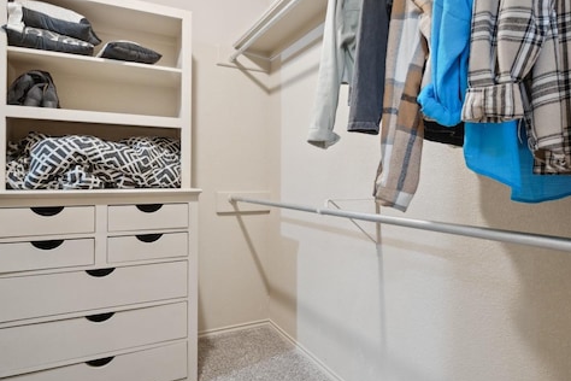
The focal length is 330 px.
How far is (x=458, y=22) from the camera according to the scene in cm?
57

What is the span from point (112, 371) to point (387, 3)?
1.70 m

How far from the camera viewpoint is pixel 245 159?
7.22ft

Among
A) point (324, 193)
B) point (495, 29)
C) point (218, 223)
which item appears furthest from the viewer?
point (218, 223)

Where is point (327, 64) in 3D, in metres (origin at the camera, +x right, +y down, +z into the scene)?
(0.11, -0.35, 0.94)

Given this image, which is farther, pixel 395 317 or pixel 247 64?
pixel 247 64

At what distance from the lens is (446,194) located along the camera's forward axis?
45.3 inches

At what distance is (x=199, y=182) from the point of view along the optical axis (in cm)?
207

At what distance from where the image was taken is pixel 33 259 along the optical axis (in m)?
1.29

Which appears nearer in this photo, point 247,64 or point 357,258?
point 357,258

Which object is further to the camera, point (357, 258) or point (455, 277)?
point (357, 258)

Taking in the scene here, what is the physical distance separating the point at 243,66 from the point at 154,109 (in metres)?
0.65

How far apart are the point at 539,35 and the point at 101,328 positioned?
1682 mm

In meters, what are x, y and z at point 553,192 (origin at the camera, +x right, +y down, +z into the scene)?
(0.49, 0.00, 0.64)

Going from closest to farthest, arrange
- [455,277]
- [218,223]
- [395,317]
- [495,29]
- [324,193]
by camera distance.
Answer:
1. [495,29]
2. [455,277]
3. [395,317]
4. [324,193]
5. [218,223]

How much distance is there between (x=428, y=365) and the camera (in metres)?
1.20

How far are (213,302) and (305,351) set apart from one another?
0.65 m

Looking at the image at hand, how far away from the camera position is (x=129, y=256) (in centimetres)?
145

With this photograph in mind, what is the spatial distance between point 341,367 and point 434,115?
1.39 meters

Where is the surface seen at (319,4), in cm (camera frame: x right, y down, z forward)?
(16, -91, 164)

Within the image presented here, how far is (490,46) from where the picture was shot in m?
0.53

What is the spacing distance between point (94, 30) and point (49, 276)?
126 cm

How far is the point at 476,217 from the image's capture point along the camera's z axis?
3.49 ft
